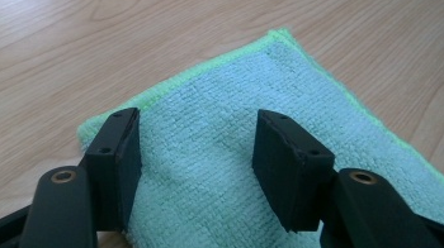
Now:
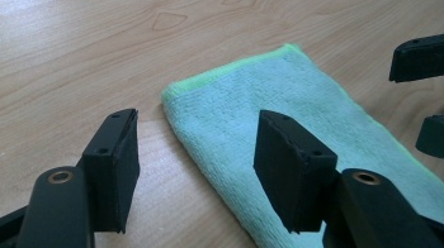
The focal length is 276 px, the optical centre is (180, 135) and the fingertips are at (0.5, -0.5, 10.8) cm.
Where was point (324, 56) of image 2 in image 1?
[330, 37]
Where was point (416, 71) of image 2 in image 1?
out of view
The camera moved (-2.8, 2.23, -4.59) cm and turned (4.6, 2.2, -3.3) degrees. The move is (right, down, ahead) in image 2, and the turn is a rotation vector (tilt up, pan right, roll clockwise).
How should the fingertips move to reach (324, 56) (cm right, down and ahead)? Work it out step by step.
In image 1: (330, 37)
Lens distortion: small
Corrected for the turn = (330, 37) rotated by (-4.6, -2.2, 3.3) degrees = (318, 71)
Shift in y = 71 − 56 = 15 px
Pixels from centre = 71 − 135 = -64 px
Depth = (focal length × move down − pixels from centre × move ahead) ÷ shift = (276 × 2.23 − (-64) × (-4.59)) ÷ 15 = (615.48 − 293.76) ÷ 15 = 321.72 ÷ 15 = 21.4 cm
Right of the camera = (x − centre x) × depth ÷ focal length = (324 − 180) × 21.4 ÷ 276 = 11.2 cm
Down from the camera = (y − centre y) × depth ÷ focal length = (56 − 135) × 21.4 ÷ 276 = -6.1 cm
Offset = (right, down, depth) − fingertips = (11.2, -6.1, 21.4) − (0.5, -0.5, 10.8) = (10.7, -5.6, 10.6) cm
Between the fingers? no
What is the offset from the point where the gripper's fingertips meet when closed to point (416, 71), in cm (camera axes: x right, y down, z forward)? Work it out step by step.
In image 1: out of view, so can't triangulate
Depth ≈ 16.8 cm
Right of the camera ≈ 14.6 cm
Down from the camera ≈ -4.0 cm
Offset = (right, down, depth) − fingertips = (14.6, -4.0, 16.8) − (0.5, -0.5, 10.8) = (14.1, -3.5, 6.0) cm
Between the fingers? no
